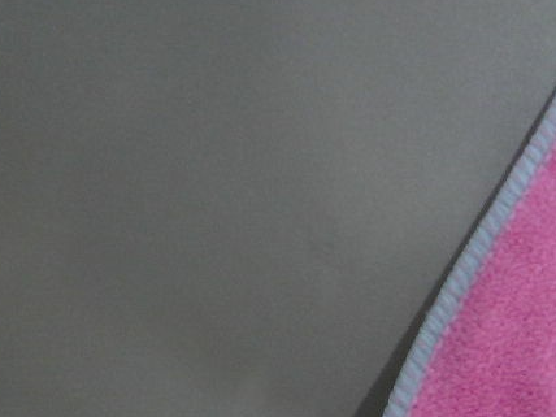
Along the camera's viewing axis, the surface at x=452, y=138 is 17.4 cm out.
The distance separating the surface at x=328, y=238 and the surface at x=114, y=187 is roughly 6.1 cm.
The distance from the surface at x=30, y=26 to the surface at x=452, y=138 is 12.2 cm.
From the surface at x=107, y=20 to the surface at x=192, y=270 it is 7.3 cm.
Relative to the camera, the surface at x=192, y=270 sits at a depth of 17.1 cm.
